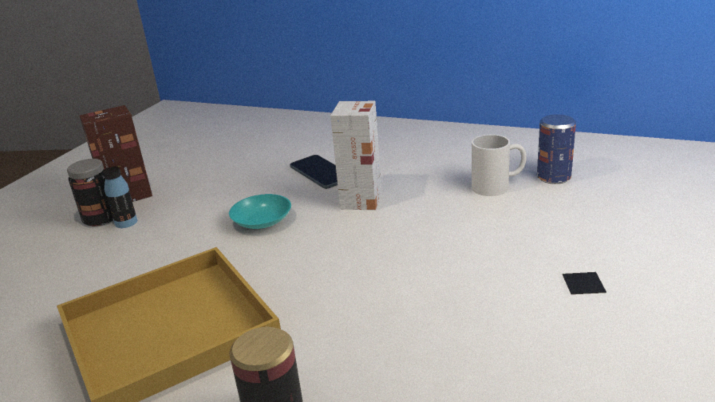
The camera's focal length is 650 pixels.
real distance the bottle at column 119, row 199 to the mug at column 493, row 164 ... 0.70m.
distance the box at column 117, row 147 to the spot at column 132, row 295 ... 0.37m.
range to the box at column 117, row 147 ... 1.29m.
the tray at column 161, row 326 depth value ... 0.97m.
